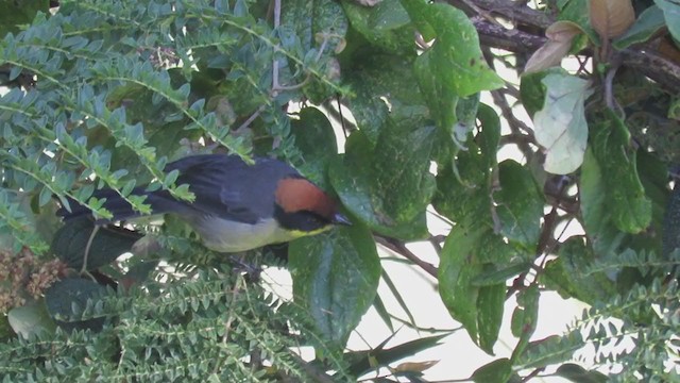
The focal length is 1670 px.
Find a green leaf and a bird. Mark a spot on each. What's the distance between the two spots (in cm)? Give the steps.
Green leaf: at (336, 278), depth: about 100.3 cm
Bird: at (232, 203), depth: about 110.2 cm
Gap in the image plane: about 8.2 cm
Depth gap = 110.2 - 100.3 = 9.9 cm
Total distance = sqrt(gap in the image plane^2 + depth gap^2) = sqrt(8.2^2 + 9.9^2) = 12.9 cm
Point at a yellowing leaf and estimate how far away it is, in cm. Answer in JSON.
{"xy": [562, 122], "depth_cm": 89.9}
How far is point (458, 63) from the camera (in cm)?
86.2
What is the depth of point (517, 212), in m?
0.970
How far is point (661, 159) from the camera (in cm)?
97.2
